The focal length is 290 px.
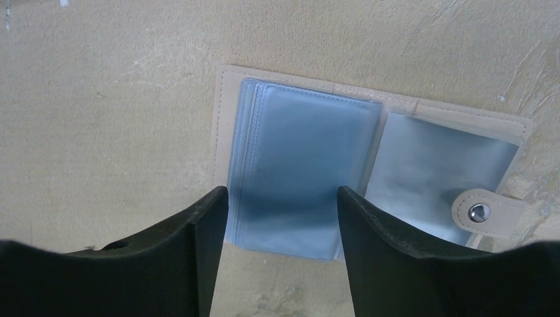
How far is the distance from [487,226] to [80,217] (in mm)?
242

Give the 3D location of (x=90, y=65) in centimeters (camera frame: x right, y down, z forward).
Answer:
(-10.1, -5.1, 14.7)

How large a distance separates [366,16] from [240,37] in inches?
2.43

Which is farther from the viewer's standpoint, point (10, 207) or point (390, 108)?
point (10, 207)

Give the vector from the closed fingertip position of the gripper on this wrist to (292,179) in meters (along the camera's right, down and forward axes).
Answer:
(0.005, -0.007, 0.000)

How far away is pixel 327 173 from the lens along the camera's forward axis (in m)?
0.15

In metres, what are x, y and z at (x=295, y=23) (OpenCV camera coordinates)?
(0.005, -0.067, 0.137)

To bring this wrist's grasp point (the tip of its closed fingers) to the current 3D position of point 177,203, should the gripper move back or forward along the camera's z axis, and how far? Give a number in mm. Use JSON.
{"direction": "forward", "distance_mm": 22}

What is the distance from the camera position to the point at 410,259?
0.204 feet

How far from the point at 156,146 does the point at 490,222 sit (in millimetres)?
191

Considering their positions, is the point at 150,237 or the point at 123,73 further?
the point at 123,73

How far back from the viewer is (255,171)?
14.9 cm

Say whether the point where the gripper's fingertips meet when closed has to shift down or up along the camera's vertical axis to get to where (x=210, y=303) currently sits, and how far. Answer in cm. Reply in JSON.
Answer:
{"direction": "down", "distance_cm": 3.9}

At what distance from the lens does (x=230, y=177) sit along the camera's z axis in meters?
0.16

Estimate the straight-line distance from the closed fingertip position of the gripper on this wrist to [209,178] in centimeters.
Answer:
4.5

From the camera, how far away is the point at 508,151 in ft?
0.51

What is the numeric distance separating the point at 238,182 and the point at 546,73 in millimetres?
164

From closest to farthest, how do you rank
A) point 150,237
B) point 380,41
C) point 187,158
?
point 150,237, point 380,41, point 187,158

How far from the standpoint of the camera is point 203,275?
3.99 inches

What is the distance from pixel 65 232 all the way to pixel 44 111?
3.06 inches

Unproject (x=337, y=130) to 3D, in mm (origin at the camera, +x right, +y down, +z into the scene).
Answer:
(25, -16, 140)

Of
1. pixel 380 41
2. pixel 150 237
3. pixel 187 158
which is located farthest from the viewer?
pixel 187 158

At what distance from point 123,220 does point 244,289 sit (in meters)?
0.09

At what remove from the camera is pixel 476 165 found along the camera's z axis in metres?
0.15

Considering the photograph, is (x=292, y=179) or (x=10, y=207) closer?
(x=292, y=179)

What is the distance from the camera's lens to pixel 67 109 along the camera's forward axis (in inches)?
6.10

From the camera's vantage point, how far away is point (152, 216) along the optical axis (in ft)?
0.58
